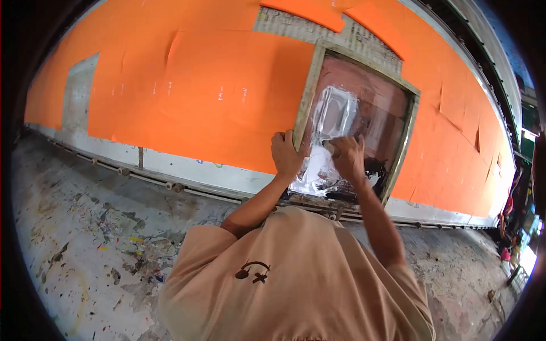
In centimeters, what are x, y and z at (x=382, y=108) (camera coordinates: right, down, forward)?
(37.9, -24.6, 52.6)

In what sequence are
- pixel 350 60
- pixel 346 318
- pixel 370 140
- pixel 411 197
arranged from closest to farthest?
1. pixel 346 318
2. pixel 350 60
3. pixel 370 140
4. pixel 411 197

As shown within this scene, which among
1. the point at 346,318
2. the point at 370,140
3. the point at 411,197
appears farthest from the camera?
the point at 411,197

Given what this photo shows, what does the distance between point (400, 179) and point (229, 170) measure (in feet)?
2.35

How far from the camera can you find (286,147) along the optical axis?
51.1 cm

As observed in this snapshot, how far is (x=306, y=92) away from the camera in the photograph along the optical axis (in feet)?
1.56

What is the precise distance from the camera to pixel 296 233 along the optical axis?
31.8cm

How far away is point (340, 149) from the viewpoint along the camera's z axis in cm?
46.9

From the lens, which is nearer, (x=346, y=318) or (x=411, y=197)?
(x=346, y=318)

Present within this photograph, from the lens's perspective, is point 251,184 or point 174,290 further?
point 251,184

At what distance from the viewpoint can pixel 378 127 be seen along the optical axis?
1.849ft

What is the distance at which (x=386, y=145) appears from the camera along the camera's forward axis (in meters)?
0.59

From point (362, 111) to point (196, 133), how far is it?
1.951 feet

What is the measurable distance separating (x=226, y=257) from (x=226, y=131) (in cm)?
43.8

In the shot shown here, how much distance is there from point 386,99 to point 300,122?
0.36m

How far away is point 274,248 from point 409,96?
702mm

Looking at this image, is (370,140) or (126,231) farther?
(126,231)

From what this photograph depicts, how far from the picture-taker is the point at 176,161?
57.4 cm

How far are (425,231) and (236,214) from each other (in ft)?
7.51

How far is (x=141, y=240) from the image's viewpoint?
2.306 feet

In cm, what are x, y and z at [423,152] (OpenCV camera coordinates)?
(65.7, -10.4, 58.9)

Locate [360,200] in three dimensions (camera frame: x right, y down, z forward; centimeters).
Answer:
(22.0, 6.8, 43.0)

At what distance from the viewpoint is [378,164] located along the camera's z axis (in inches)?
24.07
